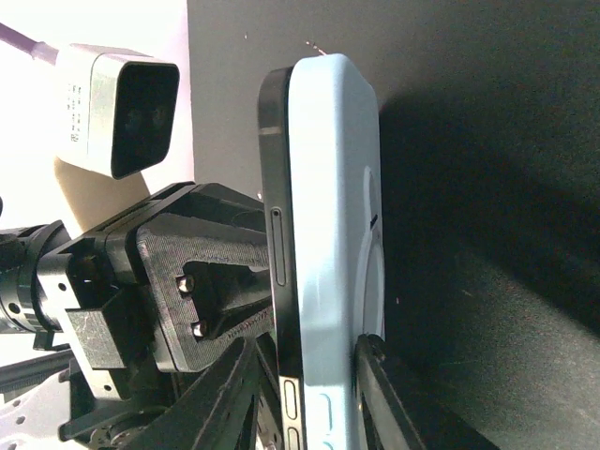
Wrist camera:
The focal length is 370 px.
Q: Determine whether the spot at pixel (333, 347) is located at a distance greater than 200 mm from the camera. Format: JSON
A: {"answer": false}
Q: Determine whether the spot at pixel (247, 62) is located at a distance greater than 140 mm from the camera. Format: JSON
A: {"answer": true}
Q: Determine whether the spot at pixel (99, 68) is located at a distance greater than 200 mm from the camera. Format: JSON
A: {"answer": false}
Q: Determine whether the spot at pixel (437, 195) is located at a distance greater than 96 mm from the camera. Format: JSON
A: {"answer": true}
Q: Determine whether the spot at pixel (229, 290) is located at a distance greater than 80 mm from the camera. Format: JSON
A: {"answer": true}
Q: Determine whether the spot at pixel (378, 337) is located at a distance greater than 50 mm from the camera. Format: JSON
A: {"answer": true}
